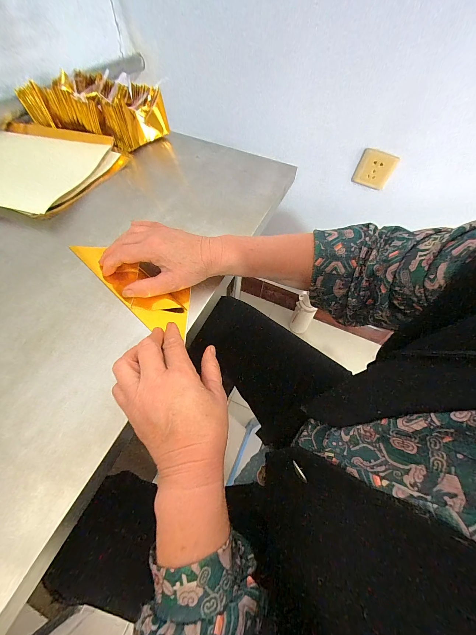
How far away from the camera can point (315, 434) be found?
302 mm

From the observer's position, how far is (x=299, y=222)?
33.23 inches

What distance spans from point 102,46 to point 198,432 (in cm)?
95.5

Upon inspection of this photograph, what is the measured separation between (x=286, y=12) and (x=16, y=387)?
0.592 meters

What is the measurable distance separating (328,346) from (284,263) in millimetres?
850

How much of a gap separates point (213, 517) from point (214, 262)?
0.820 feet

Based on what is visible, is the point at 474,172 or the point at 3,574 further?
the point at 474,172

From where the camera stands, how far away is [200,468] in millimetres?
207

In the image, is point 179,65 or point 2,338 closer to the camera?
point 2,338

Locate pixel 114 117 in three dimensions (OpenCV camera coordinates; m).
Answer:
(-0.222, -0.359, 0.466)

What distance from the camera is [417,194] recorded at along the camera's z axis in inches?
27.65

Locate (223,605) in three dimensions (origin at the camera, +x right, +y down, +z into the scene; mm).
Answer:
(-10, 193, 175)

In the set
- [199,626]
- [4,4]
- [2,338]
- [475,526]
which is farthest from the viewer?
[4,4]

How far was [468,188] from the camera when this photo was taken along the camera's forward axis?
65.6 cm

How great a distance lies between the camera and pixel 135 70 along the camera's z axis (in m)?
0.722

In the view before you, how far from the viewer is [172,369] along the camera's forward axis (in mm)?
236

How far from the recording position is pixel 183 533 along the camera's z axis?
189mm

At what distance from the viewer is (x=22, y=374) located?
26.7 cm

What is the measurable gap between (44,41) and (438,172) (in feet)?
3.192

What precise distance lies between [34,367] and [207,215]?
310mm

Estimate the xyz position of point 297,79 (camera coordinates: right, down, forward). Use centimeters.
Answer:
(11.8, -47.3, 51.8)

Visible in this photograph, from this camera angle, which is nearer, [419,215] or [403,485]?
[403,485]

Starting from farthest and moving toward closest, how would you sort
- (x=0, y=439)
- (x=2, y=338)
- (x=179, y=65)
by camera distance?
(x=179, y=65) → (x=2, y=338) → (x=0, y=439)
